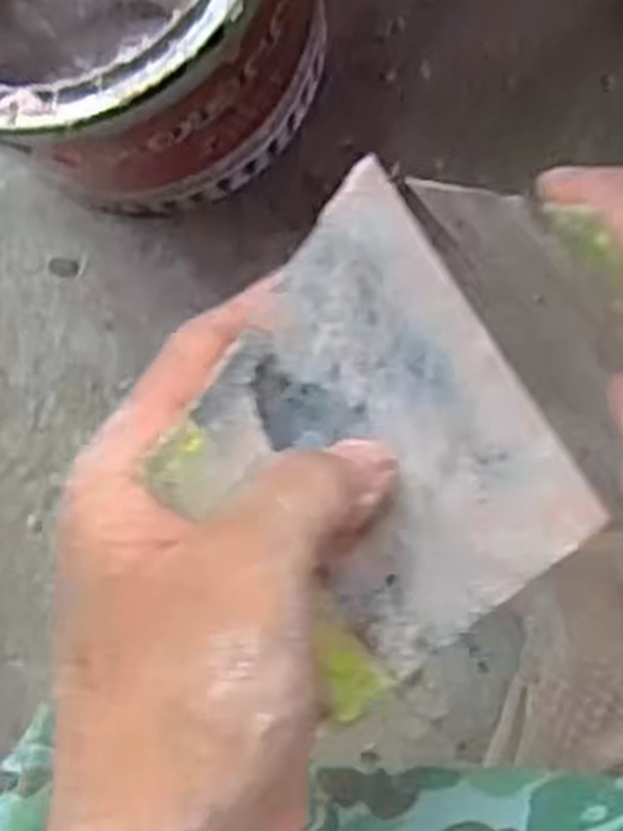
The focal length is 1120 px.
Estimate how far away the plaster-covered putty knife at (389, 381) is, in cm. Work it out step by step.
Edges: (320, 212), (576, 550)
Actual size across the view ≈ 10.4 cm
Size in pixels = sqrt((576 - 320)^2 + (550 - 212)^2) = 424 px
Distance from the camera = focal length * actual size / size in pixels = 1120 * 10.4 / 424 = 27.5 cm
